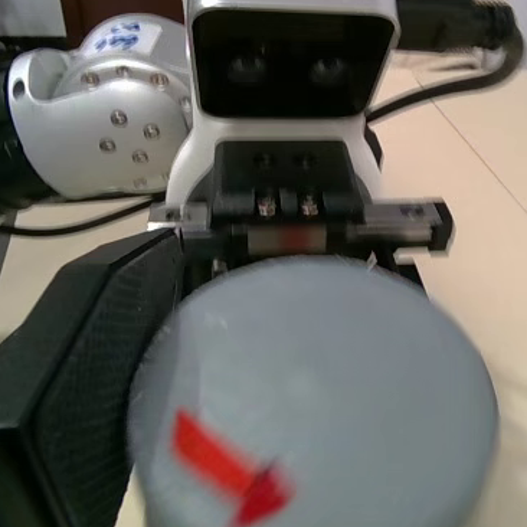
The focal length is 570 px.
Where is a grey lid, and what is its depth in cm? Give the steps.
Pixel: (318, 363)
Opposite edges: (133, 400), (494, 400)
Apparent size = 494 - 133 = 361 px
True size: about 4.7 cm
Distance = focal length * true size / apparent size = 570 * 4.7 / 361 = 7.4 cm
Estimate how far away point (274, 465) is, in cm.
6.5
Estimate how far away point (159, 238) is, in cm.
8.9
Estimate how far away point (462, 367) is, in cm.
7.6
